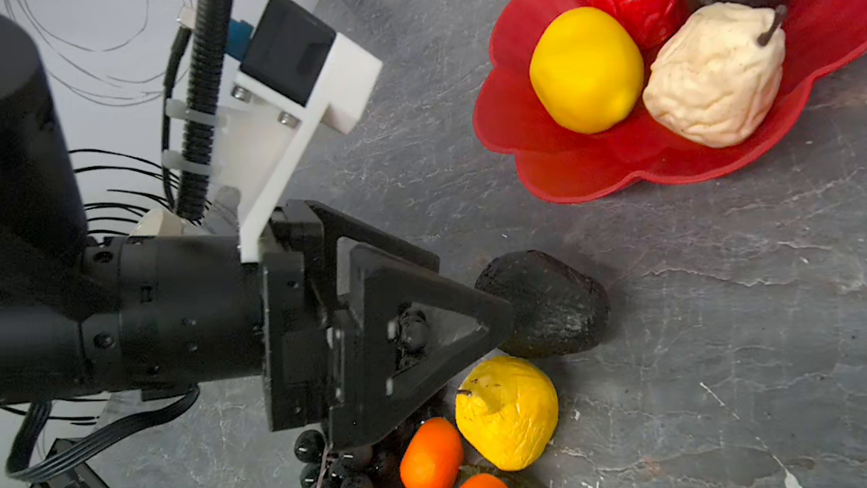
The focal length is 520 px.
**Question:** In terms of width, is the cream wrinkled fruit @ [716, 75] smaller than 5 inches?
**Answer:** yes

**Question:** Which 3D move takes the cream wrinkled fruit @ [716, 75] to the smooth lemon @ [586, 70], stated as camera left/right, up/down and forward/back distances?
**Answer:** 2 inches left; 1 inch up; 3 inches forward

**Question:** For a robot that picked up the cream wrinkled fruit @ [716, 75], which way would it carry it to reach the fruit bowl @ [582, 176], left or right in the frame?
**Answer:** left

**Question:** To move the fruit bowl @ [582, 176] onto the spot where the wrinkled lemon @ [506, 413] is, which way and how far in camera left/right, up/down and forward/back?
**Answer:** 2 inches left; 5 inches down; 2 inches back

